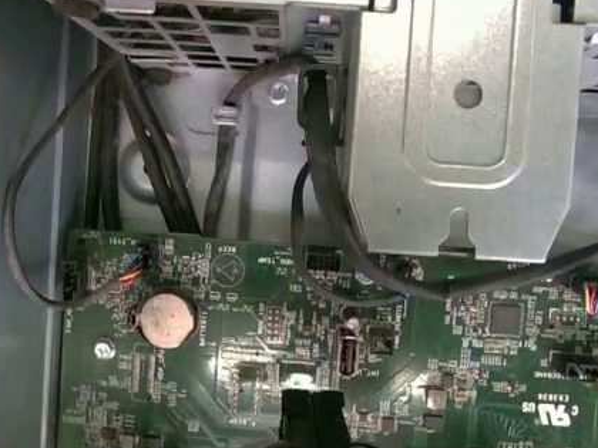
Operator: Given point (x=422, y=39) and point (x=541, y=356), return the one closer to the camera.
A: point (x=422, y=39)
B: point (x=541, y=356)
Robot: A
Operator: Say which is nearer to the lens: point (x=479, y=147) or point (x=528, y=408).
A: point (x=479, y=147)
B: point (x=528, y=408)
Robot: A
Operator: Is the distance from the camera to point (x=135, y=185) greater than the distance to point (x=516, y=212)?
A: Yes
B: No
Robot: A
Operator: 500 millimetres — is point (x=195, y=322) closer than that to the camera?
A: Yes
B: No
Robot: A
Operator: how far is point (x=135, y=185) from point (x=479, y=147) in real life
A: 298 millimetres
B: 142 millimetres
Robot: B
